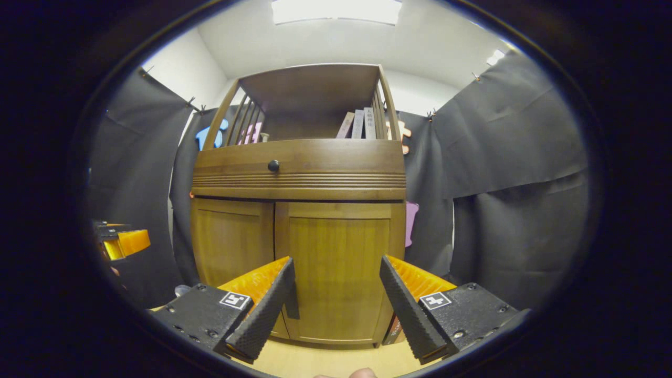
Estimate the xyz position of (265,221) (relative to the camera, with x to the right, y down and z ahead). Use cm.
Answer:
(-14.9, 6.8, 32.6)

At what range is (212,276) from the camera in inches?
12.27

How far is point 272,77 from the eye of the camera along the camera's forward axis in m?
0.47

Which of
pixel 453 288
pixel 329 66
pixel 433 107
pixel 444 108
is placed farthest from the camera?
pixel 433 107

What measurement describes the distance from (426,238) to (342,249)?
2.946ft

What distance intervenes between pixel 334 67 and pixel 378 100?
23.2 cm

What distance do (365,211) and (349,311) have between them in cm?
26.9

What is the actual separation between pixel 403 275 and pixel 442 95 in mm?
1995

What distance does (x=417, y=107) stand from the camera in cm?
121.1

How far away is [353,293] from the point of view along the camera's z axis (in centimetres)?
30.5

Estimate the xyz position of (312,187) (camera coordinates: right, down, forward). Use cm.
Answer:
(-4.8, -1.3, 32.9)

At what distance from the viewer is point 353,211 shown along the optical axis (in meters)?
0.33

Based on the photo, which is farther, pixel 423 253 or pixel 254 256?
pixel 423 253

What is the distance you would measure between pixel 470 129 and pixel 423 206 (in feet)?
2.10

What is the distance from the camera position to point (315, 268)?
0.32m

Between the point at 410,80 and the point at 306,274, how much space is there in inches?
79.38

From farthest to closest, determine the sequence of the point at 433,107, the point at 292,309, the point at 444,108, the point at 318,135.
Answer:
1. the point at 433,107
2. the point at 444,108
3. the point at 318,135
4. the point at 292,309

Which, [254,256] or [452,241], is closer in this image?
[254,256]

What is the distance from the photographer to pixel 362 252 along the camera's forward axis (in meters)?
0.32

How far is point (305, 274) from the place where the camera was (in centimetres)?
31.3

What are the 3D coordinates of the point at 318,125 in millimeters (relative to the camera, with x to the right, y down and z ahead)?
(-86, -362, 736)

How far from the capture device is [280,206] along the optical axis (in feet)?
1.09
